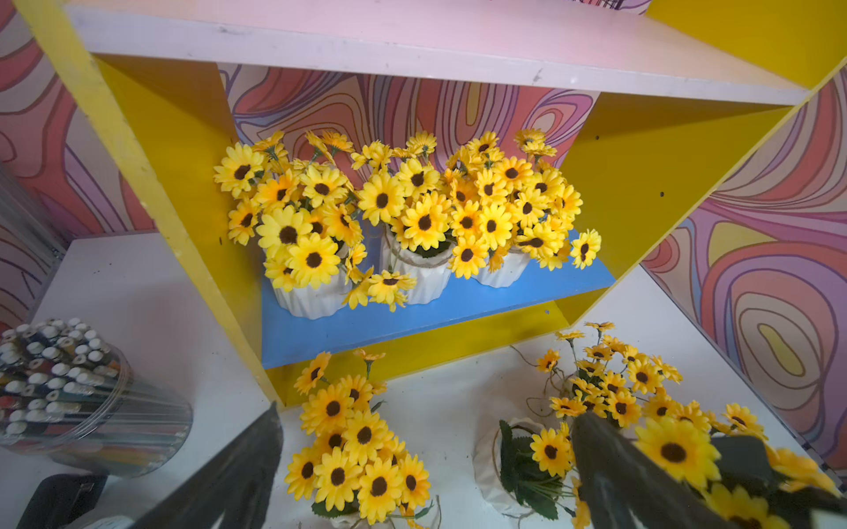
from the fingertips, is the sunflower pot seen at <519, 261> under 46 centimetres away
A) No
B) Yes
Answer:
B
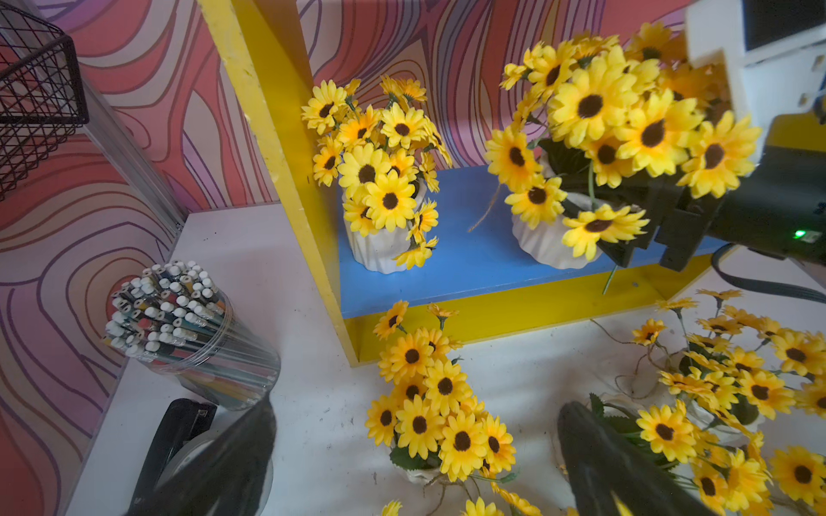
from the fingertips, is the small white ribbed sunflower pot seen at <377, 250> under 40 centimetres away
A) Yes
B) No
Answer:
A
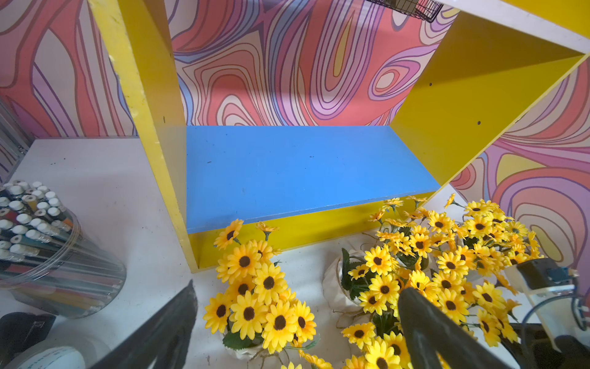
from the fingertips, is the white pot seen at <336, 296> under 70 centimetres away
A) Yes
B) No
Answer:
A
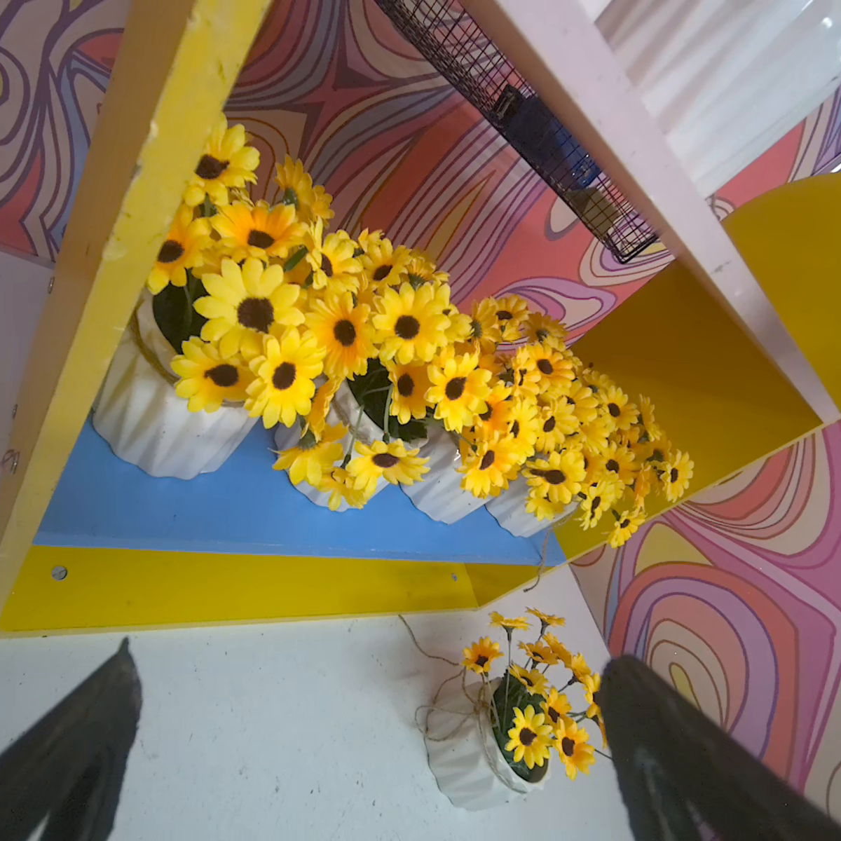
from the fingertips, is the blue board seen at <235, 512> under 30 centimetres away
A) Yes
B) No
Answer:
A
